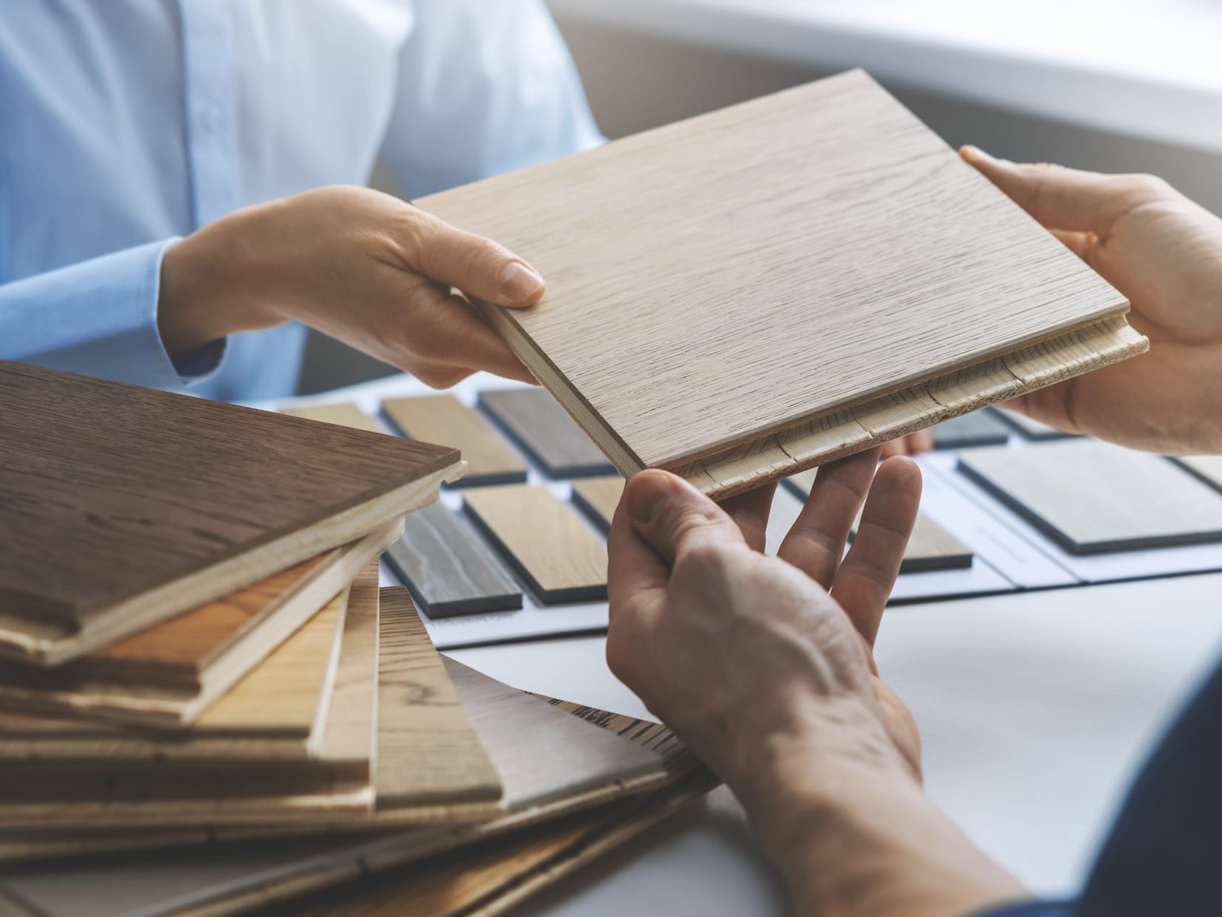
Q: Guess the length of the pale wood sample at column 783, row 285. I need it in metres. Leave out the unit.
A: 0.243
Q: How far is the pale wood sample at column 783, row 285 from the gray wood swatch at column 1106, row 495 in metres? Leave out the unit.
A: 0.196
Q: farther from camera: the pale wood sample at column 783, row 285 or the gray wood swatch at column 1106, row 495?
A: gray wood swatch
